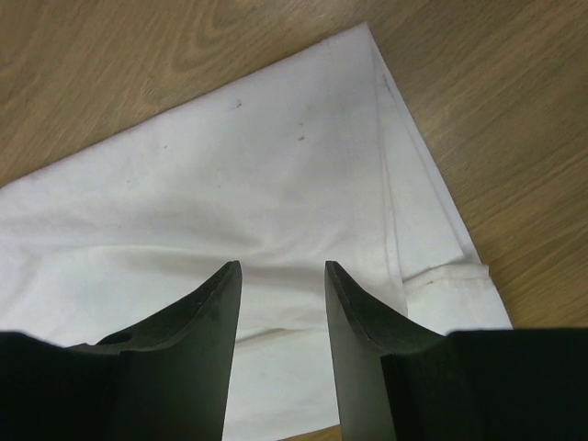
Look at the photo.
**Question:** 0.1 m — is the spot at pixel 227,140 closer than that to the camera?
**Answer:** Nope.

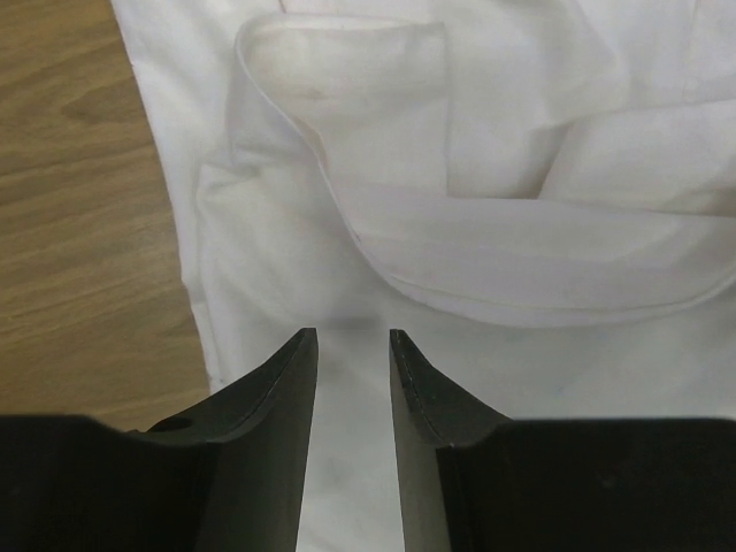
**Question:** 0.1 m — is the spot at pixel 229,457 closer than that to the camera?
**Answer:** Yep.

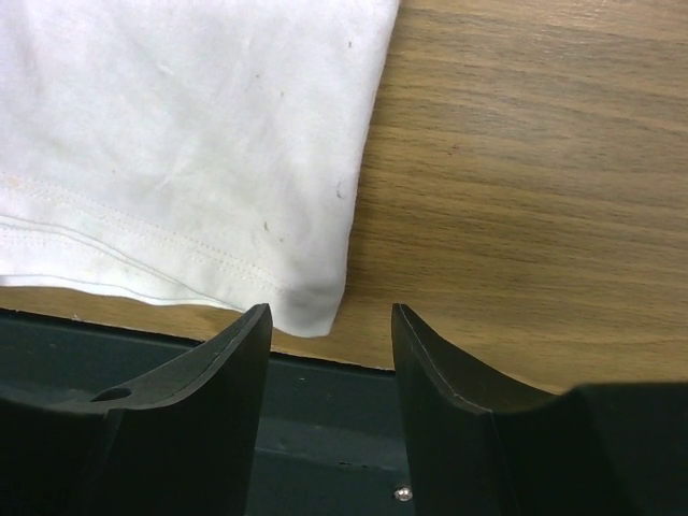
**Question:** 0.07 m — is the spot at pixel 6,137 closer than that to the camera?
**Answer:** Nope.

